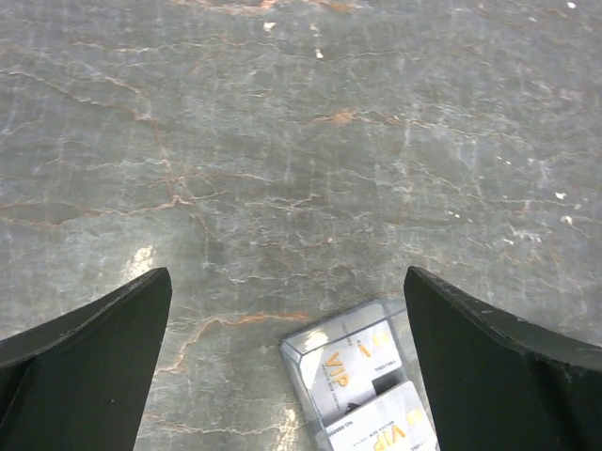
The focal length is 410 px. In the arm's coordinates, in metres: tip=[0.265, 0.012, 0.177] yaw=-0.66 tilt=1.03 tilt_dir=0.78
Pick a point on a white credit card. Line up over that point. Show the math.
White credit card: pixel (387, 427)
Spot straight below the gripper: (240, 281)
Gap right in the picture ≈ 0.113 m
Gap up in the picture ≈ -0.111 m
Picture right, in the arm's axes = (cos(yaw), sin(yaw)) = (cos(-0.66), sin(-0.66)) = (0.790, -0.613)
Picture up, in the arm's axes = (-sin(yaw), cos(yaw)) = (0.613, 0.790)
Move = gap right × picture right + gap up × picture up = 0.113 × (0.790, -0.613) + (-0.111) × (0.613, 0.790) = (0.021, -0.157) m
Goal = tip + move = (0.265, 0.012) + (0.021, -0.157) = (0.286, -0.145) m
Length of the move = √(0.021² + (-0.157)²) = 0.158 m
Lined up before moving (within 0.02 m)? 0.158 ≥ 0.02, so no
